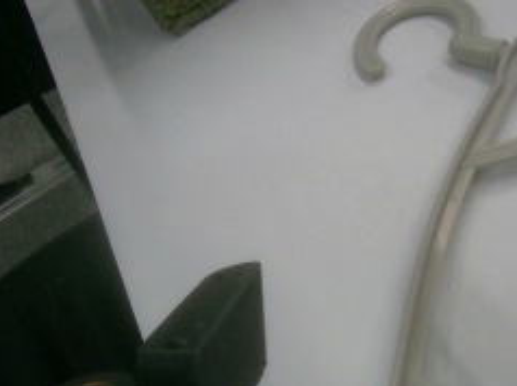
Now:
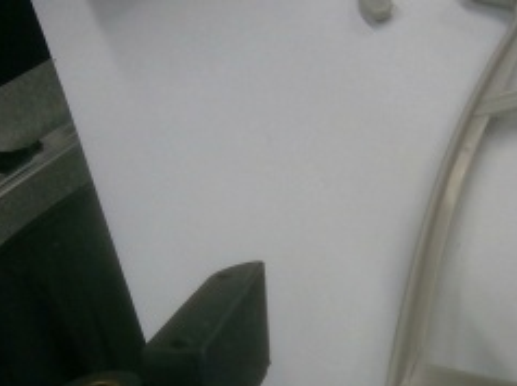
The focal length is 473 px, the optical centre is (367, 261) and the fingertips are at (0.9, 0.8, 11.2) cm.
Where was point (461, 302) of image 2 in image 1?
[453, 338]
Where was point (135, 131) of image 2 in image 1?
[144, 172]
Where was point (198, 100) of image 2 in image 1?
[204, 145]
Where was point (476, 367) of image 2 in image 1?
out of view
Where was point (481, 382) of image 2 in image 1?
out of view
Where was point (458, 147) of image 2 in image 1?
[448, 196]
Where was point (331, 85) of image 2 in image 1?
[329, 136]
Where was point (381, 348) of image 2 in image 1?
[379, 380]
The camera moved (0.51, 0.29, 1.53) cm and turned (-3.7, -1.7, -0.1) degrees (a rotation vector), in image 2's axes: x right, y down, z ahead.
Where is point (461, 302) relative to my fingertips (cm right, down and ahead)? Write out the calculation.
In image 1: (453, 338)
Lens distortion: small
With the camera's turn undone = (453, 338) rotated by (3.7, 1.7, 0.1) degrees = (467, 307)
Shift in x = 467 - 461 = 6 px, too small to triangulate
Estimated depth ≈ 15.8 cm
Right of the camera = (x - centre x) · depth / focal length = (461 - 367) · 15.8 / 473 = 3.1 cm
Down from the camera = (y - centre y) · depth / focal length = (302 - 261) · 15.8 / 473 = 1.4 cm
From the fingertips = (right, down, depth) - fingertips = (3.1, 1.4, 15.8) - (0.9, 0.8, 11.2) = (2.2, 0.6, 4.6) cm
Is that point where the fingertips would close? no
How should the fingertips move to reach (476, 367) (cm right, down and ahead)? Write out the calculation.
In image 1: out of view, so can't triangulate
Estimated depth ≈ 14.9 cm
Right of the camera = (x - centre x) · depth / focal length = (476 - 367) · 14.9 / 473 = 3.4 cm
Down from the camera = (y - centre y) · depth / focal length = (367 - 261) · 14.9 / 473 = 3.3 cm
From the fingertips = (right, down, depth) - fingertips = (3.4, 3.3, 14.9) - (0.9, 0.8, 11.2) = (2.5, 2.5, 3.7) cm
Is that point where the fingertips would close? no
